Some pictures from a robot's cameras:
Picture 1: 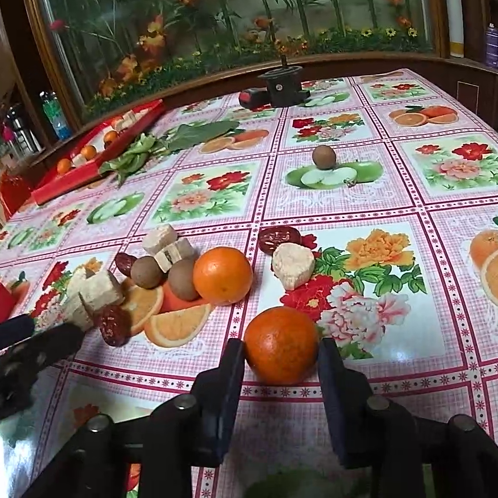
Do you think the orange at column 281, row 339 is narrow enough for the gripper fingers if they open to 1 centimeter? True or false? false
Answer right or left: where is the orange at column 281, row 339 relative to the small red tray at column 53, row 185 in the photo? right
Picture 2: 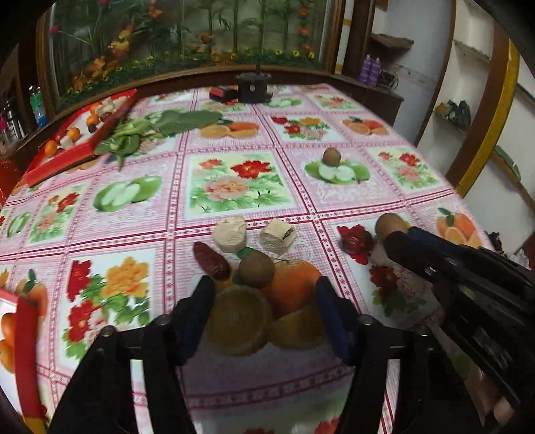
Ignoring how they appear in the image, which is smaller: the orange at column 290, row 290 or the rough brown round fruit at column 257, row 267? the rough brown round fruit
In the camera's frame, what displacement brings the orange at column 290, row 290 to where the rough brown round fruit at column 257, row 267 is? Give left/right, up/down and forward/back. left: 2.1 centimeters, up: 1.6 centimeters and back: 0.8 centimeters
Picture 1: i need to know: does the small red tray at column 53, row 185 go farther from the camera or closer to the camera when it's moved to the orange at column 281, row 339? closer
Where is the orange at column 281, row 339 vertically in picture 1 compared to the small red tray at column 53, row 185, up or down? down
